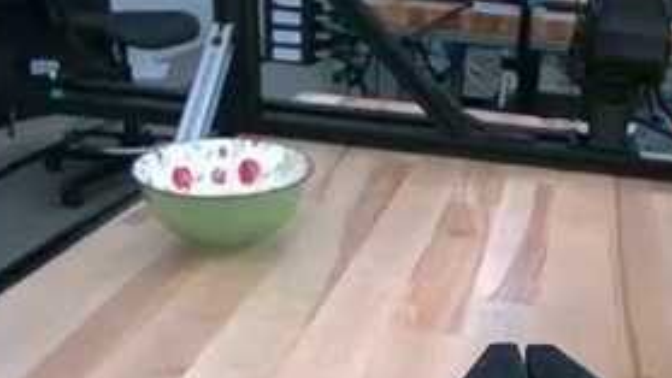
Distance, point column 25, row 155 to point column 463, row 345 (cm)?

300.5 cm

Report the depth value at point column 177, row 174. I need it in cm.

59.1 cm

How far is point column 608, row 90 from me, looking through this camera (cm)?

70.7 cm

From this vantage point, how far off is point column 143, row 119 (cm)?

87.1 cm

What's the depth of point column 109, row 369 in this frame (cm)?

42.3 cm

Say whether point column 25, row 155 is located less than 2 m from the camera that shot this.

no

